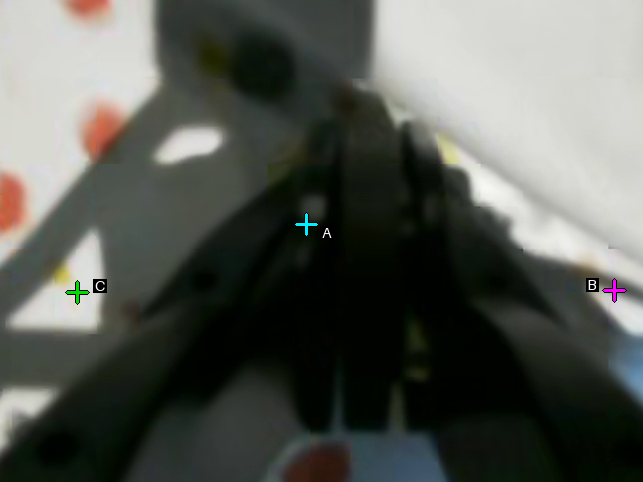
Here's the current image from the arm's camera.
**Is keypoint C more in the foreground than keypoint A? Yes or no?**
No

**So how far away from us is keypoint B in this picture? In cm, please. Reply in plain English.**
Estimated at 13.2 cm.

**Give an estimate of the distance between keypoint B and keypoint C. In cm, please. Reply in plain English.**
10.2 cm

